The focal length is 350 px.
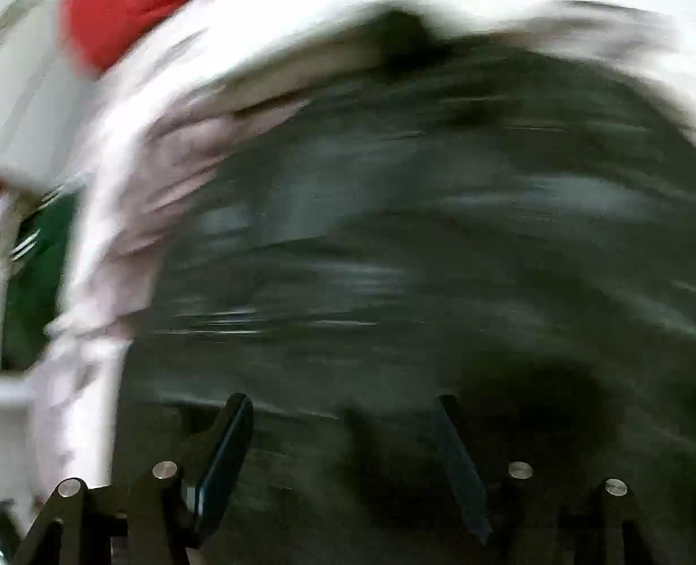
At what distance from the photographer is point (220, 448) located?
0.261 ft

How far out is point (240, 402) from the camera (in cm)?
10.0

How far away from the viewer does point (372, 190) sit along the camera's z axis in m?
0.182

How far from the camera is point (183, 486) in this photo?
65 millimetres

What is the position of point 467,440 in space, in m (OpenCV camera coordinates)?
(0.032, 0.042, 0.083)

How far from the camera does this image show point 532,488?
6.0cm

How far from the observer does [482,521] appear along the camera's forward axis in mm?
59

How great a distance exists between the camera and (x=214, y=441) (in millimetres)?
81

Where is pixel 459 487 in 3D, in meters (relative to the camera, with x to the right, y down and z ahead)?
(0.030, 0.054, 0.077)

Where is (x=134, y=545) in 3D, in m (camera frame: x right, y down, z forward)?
(-0.042, 0.051, 0.044)

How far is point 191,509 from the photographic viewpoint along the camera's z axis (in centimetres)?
6.1

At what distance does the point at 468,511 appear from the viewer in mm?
68
